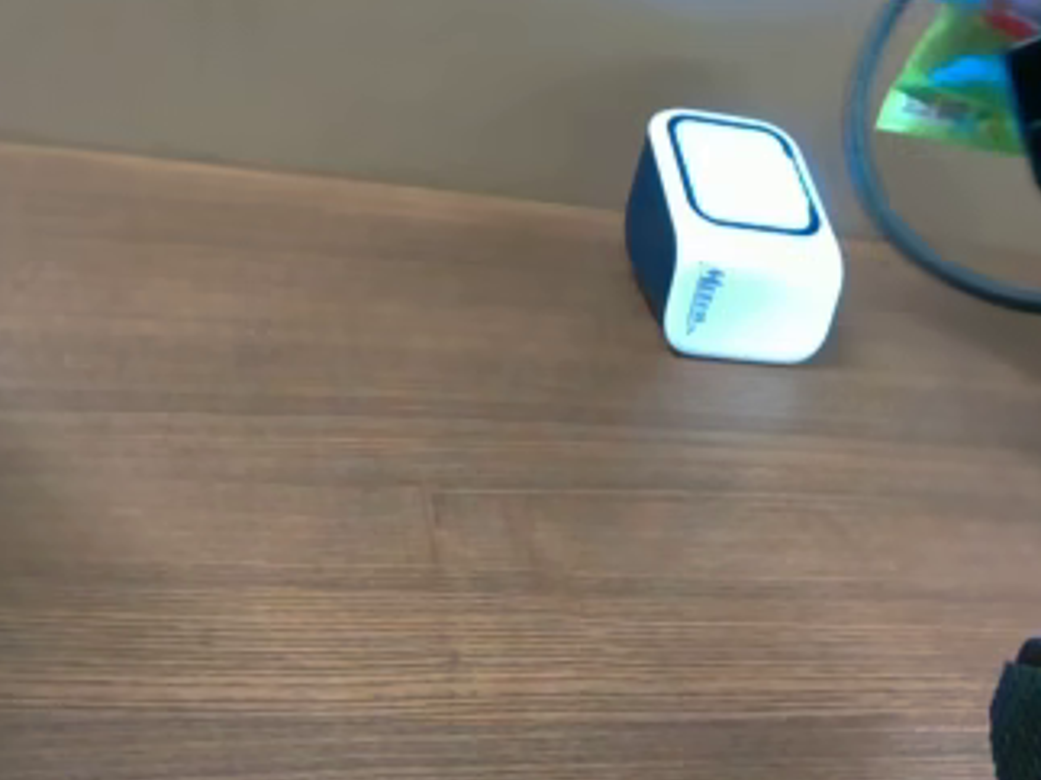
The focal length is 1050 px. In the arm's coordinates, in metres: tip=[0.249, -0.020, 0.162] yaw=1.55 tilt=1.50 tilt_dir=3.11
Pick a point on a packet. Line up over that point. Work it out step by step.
Packet: at (958, 17)
Where the gripper would land: below the picture
Error right in the picture ≈ 0.184 m
Error up in the picture ≈ 0.341 m
Picture right, in the arm's axes = (cos(yaw), sin(yaw)) = (cos(1.55), sin(1.55)) = (0.021, 1.000)
Picture up, in the arm's axes = (-sin(yaw), cos(yaw)) = (-1.000, 0.021)
Move = error right × picture right + error up × picture up = 0.184 × (0.021, 1.000) + 0.341 × (-1.000, 0.021) = (-0.337, 0.191) m
Goal = tip + move = (0.249, -0.020) + (-0.337, 0.191) = (-0.088, 0.171) m
Distance to move = √((-0.337)² + 0.191²) = 0.387 m
Lined up already (within 0.02 m)? 0.387 ≥ 0.02, so no
